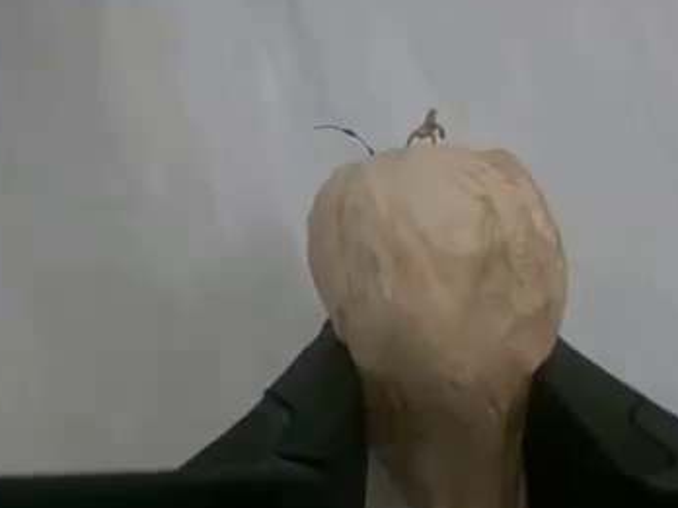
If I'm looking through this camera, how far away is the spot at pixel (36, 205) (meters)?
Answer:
It's about 0.122 m away.
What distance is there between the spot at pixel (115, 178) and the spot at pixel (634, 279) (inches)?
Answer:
They're about 3.8 in apart.
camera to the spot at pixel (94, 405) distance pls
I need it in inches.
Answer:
That's 3.9 in.
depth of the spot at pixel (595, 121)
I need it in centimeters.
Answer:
It's about 12.0 cm away.
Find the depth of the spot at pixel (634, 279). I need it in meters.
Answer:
Looks like 0.107 m.
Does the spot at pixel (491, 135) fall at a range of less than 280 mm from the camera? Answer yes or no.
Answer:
yes
